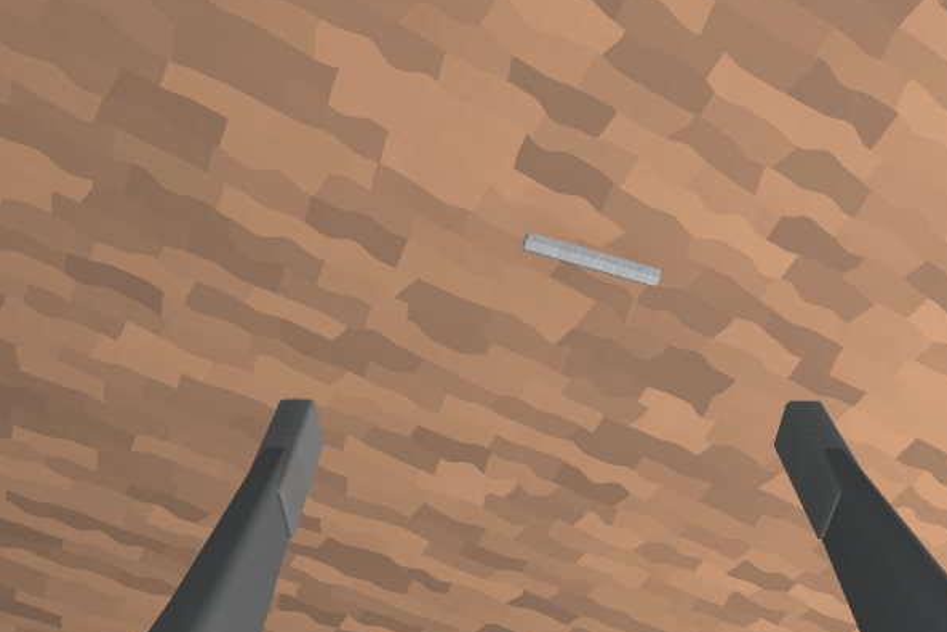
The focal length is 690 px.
Prompt: Determine whether the gripper is lined up with the surface at x=410, y=63 to a tolerance of 30 mm. Answer yes or no.
Response: no

Prompt: Do we move right or left to line up with the driver bit? Tell me briefly.
Response: The driver bit? right.

Prompt: how much further forward from fingertips to the driver bit
Tell me briefly.
Response: 105 mm in the pointing direction.

